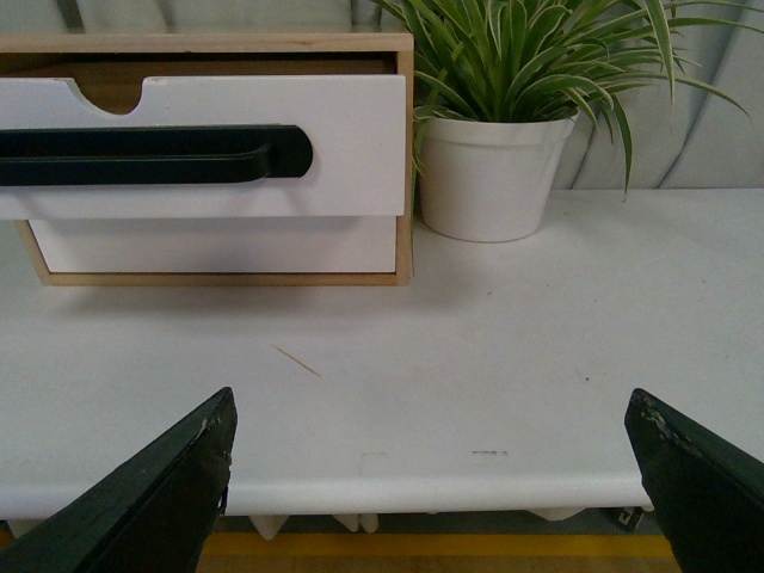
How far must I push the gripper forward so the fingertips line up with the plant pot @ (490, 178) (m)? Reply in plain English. Moving straight along its axis, the tool tip reaches the level of the plant pot @ (490, 178) after 0.395 metres.
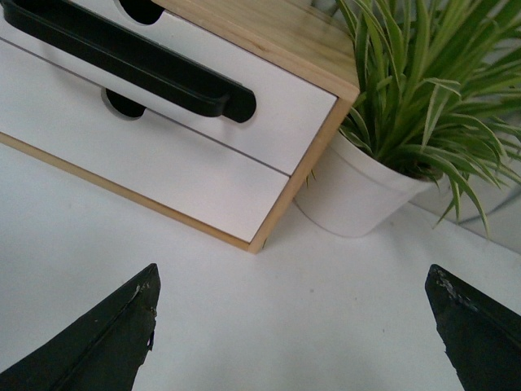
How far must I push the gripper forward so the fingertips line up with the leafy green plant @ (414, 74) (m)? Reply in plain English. Moving straight along its axis, the tool tip reaches the level of the leafy green plant @ (414, 74) after 0.267 metres.
